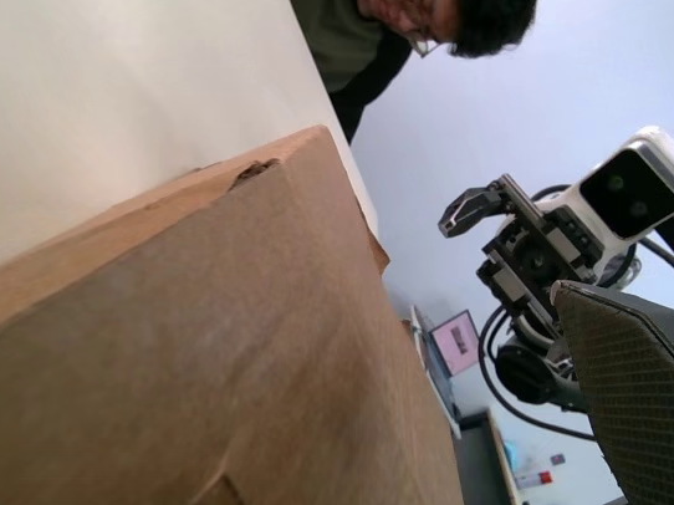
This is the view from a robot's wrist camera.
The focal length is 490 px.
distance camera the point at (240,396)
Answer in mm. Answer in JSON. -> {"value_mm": 63}
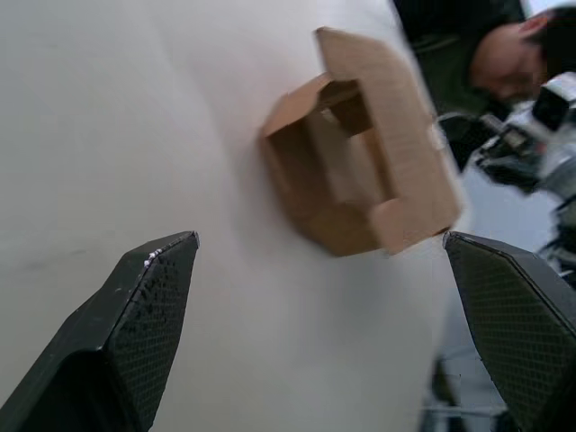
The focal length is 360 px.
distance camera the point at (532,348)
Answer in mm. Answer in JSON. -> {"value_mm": 64}
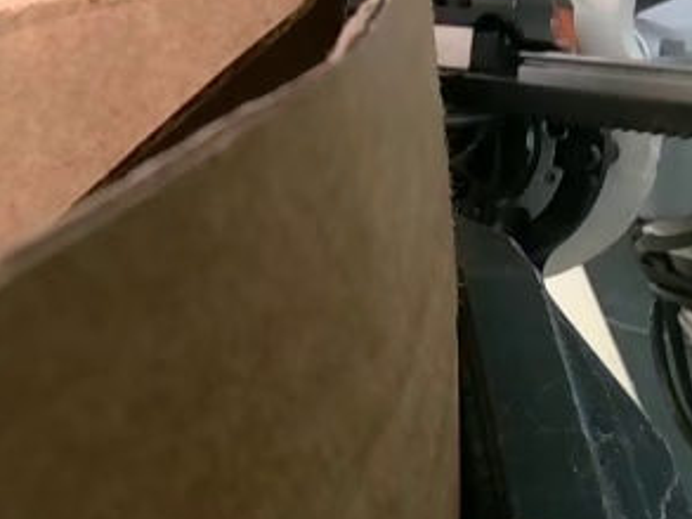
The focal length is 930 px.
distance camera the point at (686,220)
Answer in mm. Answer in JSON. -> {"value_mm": 293}
